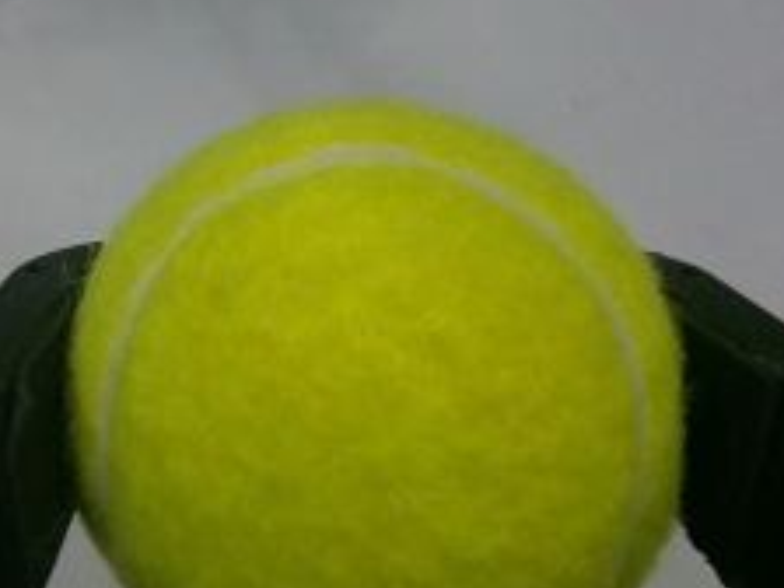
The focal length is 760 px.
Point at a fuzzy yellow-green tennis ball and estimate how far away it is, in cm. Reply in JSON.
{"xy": [379, 383], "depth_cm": 6.1}
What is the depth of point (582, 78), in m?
0.251
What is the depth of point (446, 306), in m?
0.062
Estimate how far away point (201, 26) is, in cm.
25.4
